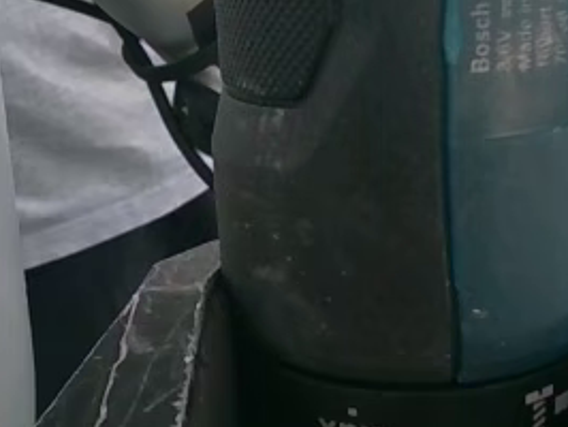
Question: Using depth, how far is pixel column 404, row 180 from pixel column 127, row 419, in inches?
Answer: 1.1 in

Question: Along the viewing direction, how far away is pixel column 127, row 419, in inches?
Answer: 2.6 in

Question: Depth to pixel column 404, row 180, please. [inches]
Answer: 2.6 in

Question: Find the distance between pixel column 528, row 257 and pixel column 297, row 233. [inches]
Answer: 0.8 in

